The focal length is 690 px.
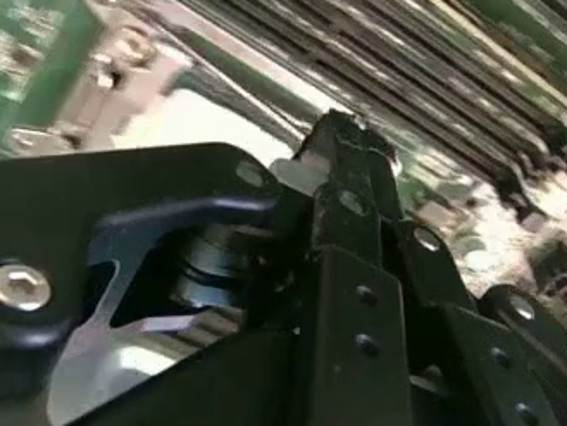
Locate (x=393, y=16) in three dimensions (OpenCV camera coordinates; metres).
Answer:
(0.029, -0.051, 0.176)

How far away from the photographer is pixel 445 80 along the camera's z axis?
0.190 meters

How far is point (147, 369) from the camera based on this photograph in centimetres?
26.2

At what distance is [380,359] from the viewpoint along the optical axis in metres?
0.081

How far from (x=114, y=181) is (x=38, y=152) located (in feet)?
0.413

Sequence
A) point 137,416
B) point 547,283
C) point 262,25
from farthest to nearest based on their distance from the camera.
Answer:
1. point 547,283
2. point 262,25
3. point 137,416

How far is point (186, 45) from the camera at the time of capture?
0.597ft

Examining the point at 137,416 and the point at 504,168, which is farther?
the point at 504,168

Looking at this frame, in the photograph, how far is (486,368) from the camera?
0.087 metres

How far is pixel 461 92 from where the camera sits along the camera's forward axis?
0.629 ft

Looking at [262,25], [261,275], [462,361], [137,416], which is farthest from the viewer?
[262,25]

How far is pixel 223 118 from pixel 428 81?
2.27 inches

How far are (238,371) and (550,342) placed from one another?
0.187 feet

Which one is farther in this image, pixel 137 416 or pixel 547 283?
pixel 547 283

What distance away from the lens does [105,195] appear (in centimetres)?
9.0

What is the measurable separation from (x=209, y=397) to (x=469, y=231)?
166mm

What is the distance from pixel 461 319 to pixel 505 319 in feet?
0.060

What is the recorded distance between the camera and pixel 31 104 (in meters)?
0.199

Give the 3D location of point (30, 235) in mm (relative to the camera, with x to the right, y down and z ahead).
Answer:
(-29, 2, 78)

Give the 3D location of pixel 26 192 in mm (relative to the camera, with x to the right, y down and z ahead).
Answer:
(-31, -3, 83)

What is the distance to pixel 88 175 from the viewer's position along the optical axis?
9.2cm

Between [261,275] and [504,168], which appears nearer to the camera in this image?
[261,275]

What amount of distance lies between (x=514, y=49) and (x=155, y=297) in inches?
4.95
